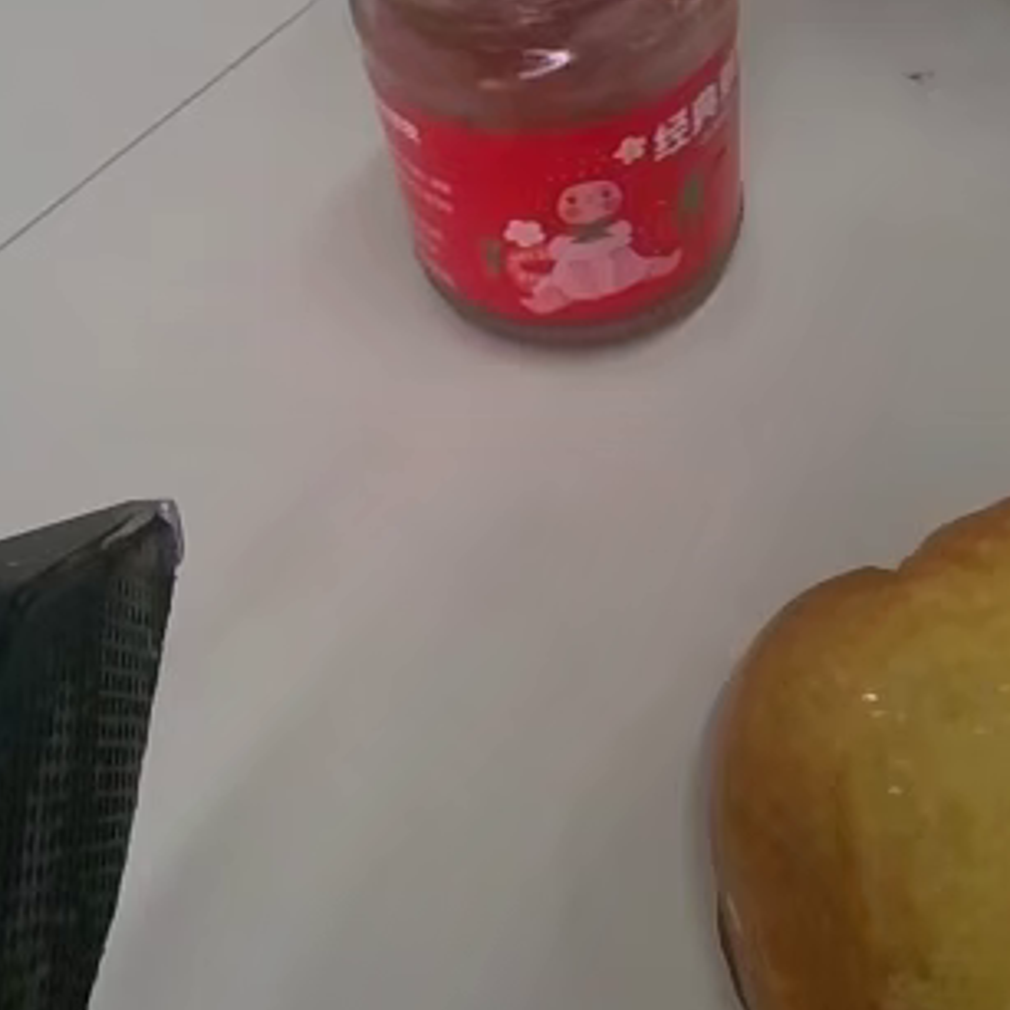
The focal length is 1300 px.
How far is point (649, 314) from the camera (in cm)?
21.8
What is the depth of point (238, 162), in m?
0.263
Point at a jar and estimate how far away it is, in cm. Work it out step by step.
Position in the image: (554, 47)
Endpoints: (370, 77), (736, 11)
Size in pixels = sqrt((736 - 370)**2 + (77 - 11)**2) = 372 px
Real size ~ 5.5 cm
Distance = focal length * real size / size in pixels = 1300 * 5.5 / 372 = 19.2 cm
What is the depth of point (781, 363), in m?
0.217
